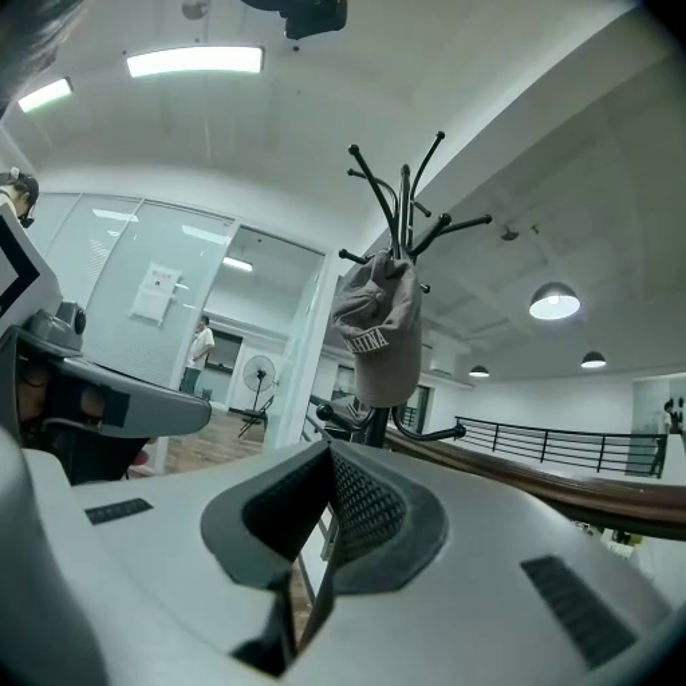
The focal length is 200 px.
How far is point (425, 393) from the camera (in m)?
5.76
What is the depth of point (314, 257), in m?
2.26
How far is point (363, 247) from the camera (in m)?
1.54
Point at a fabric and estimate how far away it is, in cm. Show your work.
Position in the image: (377, 300)
Opposite edges: (338, 330), (420, 328)
Apparent span = √((420 - 338)² + (330 - 328)²) = 82 px
True span ≈ 11.8 cm
Distance from the camera = focal length × true span / apparent span = 200 × 11.8 / 82 = 28.8 cm
